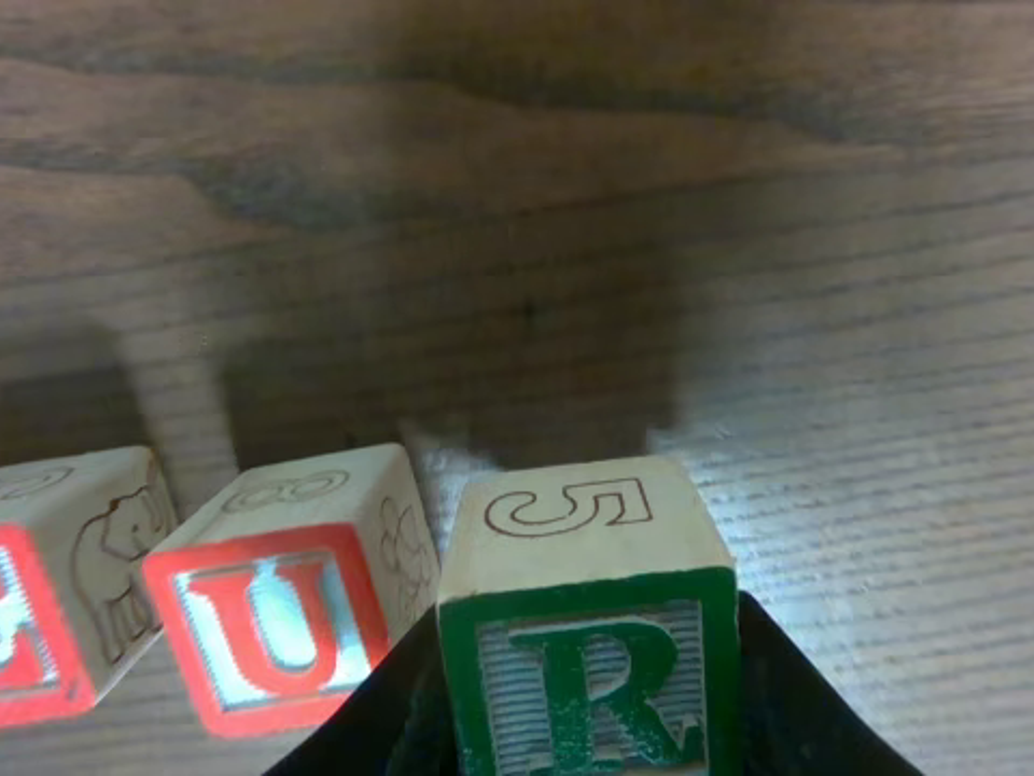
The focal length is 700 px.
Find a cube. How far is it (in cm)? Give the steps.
Location: (589, 639)
Edge pixels: (440, 619), (735, 614)
Apparent size = √((735 − 440)² + (619 − 614)²) = 295 px
True size ≈ 3.1 cm
Depth = focal length × true size / apparent size = 700 × 3.1 / 295 = 7.4 cm
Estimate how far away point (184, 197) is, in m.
0.108
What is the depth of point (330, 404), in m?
0.118
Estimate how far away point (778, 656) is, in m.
0.074
